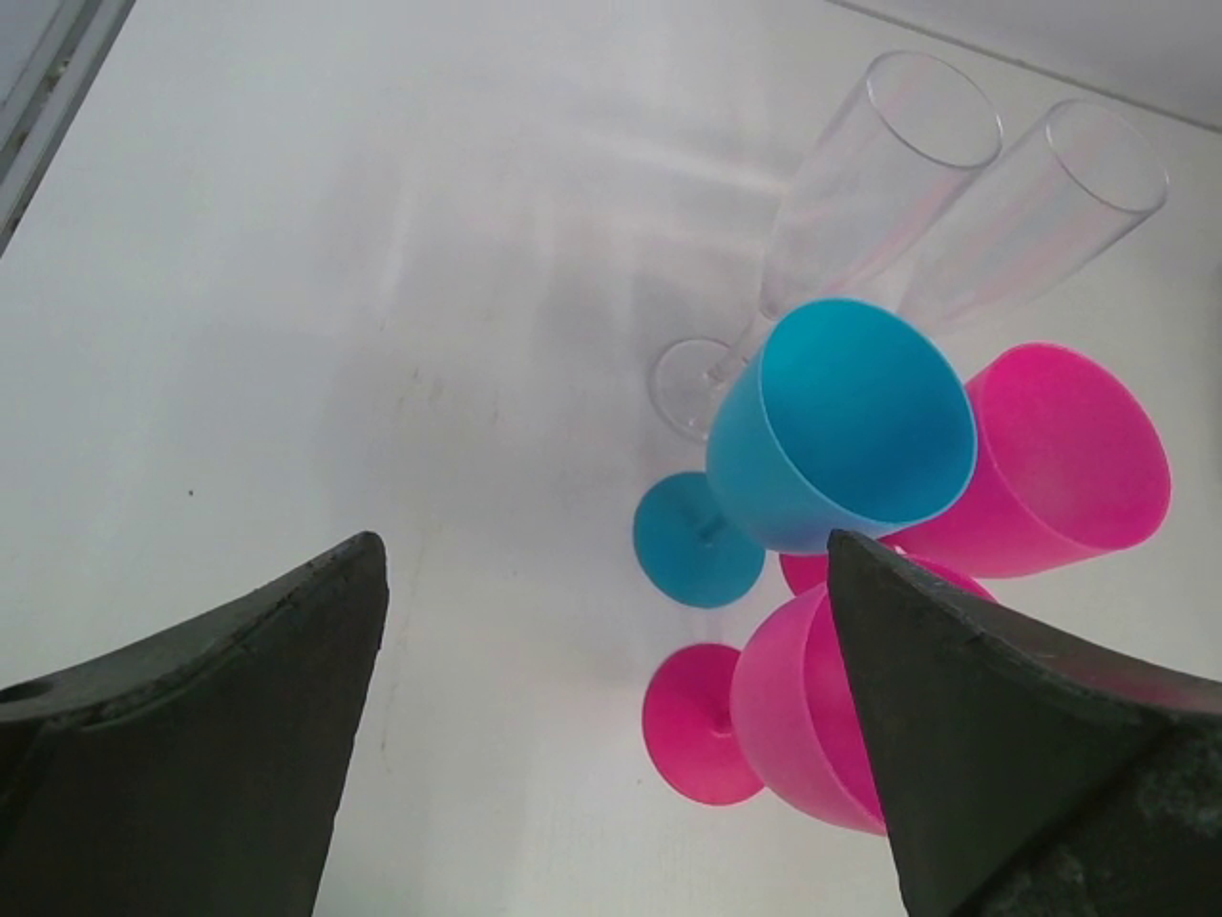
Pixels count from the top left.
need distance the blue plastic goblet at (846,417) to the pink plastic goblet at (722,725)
16.3 cm

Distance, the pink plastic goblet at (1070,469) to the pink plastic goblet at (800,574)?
14.4 cm

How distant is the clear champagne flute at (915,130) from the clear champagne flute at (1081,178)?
7.3 cm

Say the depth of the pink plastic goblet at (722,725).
36.1 cm

